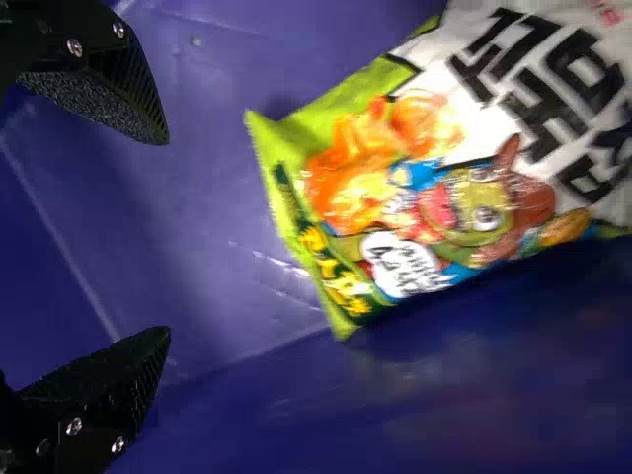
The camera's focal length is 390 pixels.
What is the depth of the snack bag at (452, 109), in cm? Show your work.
Real size ≈ 15.0 cm
Edge pixels: (422, 27), (507, 260)
Size in pixels = √((507 − 422)² + (260 − 27)²) = 248 px
Distance = focal length × real size / size in pixels = 390 × 15.0 / 248 = 23.6 cm
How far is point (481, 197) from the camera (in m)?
0.22
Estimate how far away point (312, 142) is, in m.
0.26
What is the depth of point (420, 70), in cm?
22.4
